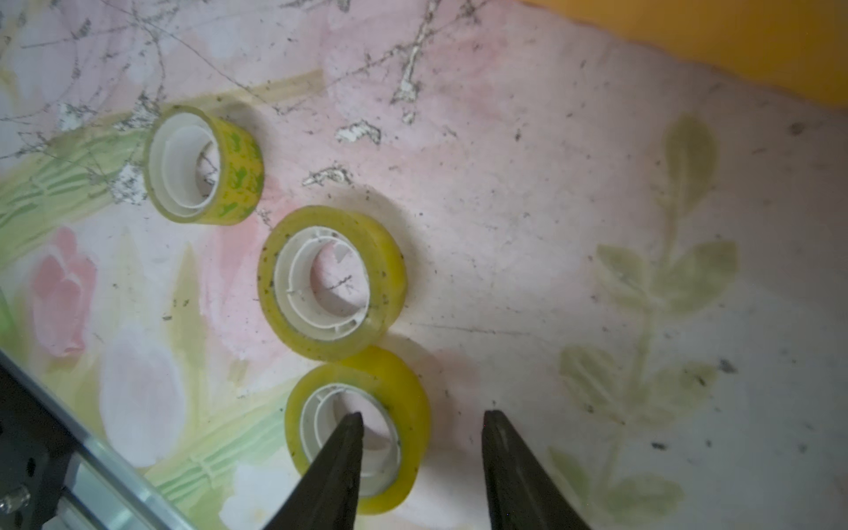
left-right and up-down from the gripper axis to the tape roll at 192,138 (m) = 0.09 to the left / 0.08 up
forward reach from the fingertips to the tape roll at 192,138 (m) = 0.06
